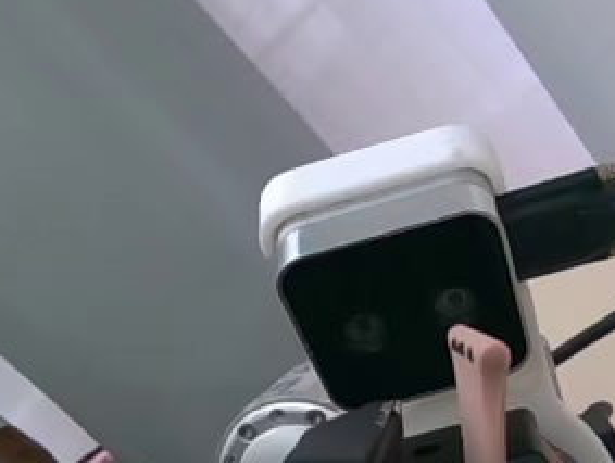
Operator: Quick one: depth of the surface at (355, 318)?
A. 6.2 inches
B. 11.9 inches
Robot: A
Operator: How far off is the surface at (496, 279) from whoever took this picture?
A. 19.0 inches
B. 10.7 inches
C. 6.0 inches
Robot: C
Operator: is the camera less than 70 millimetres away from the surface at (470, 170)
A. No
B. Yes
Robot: A
